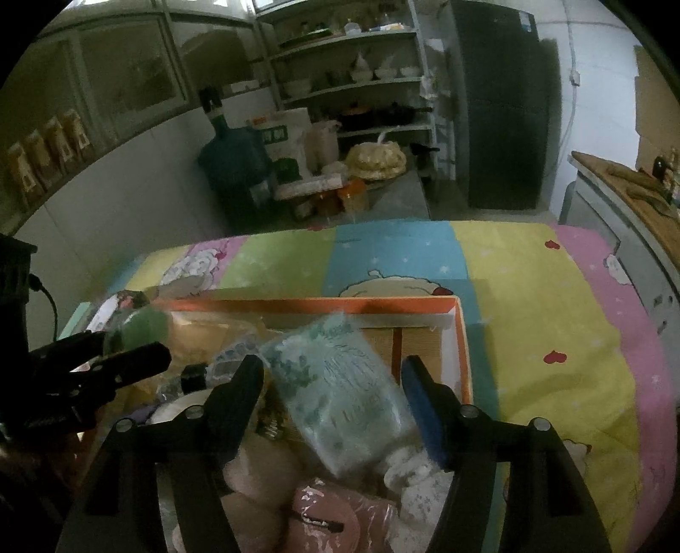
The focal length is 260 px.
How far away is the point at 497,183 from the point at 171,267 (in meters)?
1.877

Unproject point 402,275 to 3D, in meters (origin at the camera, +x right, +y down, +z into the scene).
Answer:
(0.058, -0.012, 0.221)

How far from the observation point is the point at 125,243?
0.551 m

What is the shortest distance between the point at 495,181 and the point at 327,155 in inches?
45.60

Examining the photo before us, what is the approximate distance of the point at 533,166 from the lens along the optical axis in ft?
4.209

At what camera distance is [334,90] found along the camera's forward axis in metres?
1.353

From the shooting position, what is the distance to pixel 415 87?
1.369m

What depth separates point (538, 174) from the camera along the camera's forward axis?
131.3 centimetres

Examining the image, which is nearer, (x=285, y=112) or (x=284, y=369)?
(x=284, y=369)

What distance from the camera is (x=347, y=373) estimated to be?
118 mm

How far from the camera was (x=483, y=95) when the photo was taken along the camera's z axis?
3.345 ft

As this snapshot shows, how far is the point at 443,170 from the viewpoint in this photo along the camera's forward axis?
70.99 inches

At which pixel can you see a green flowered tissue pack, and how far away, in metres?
(340, 391), 0.113 metres

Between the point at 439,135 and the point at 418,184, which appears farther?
the point at 439,135

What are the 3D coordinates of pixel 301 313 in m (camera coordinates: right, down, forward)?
(-0.025, 0.017, 0.187)

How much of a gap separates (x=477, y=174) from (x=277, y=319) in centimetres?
175.2

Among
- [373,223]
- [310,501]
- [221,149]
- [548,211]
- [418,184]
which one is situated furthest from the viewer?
[548,211]

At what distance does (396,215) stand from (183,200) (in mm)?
741
